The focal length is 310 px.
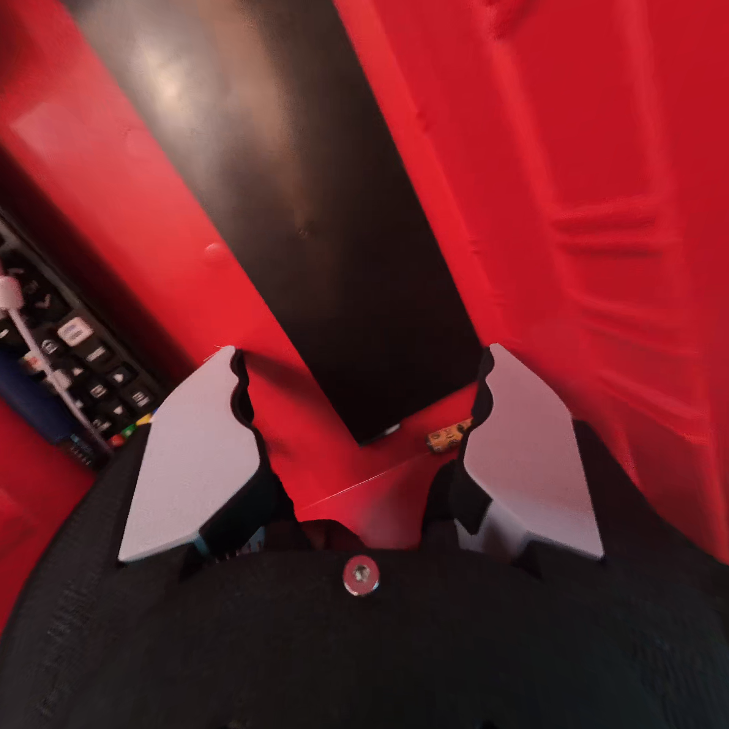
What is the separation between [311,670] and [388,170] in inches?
5.32

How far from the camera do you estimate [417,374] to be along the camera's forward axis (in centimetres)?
14.3

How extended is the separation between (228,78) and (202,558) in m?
0.142

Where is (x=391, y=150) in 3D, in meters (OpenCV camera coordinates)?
(0.010, -0.078, 0.111)

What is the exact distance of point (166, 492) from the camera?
6.6 centimetres

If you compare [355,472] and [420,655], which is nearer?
[420,655]

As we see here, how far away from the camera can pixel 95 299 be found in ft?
0.385

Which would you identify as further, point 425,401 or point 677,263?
point 425,401

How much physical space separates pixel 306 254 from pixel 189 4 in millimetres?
81

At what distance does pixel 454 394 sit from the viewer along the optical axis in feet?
0.487

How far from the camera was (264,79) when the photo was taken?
4.06 inches

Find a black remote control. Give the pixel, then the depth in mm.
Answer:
(79, 355), 117 mm

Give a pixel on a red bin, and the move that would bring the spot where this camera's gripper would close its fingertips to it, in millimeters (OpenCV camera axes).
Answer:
(591, 158), offset (43, -29, -86)

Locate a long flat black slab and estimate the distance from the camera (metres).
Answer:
[295,197], 0.116 metres

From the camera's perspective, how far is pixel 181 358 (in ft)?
0.459

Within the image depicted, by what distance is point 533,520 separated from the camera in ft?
0.199

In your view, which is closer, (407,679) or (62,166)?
(407,679)

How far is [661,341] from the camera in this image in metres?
0.064

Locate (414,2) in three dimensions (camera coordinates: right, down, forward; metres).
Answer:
(0.013, -0.093, 0.078)
